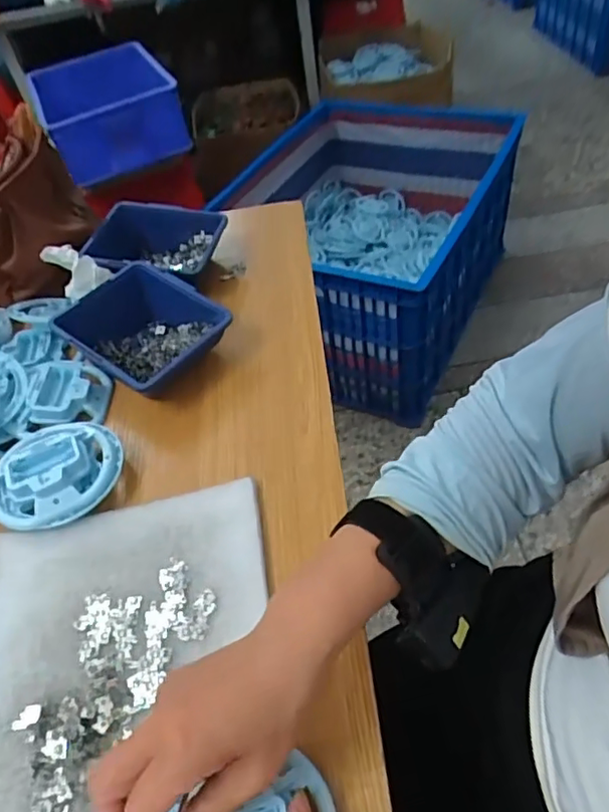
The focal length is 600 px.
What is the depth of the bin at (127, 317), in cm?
59.4
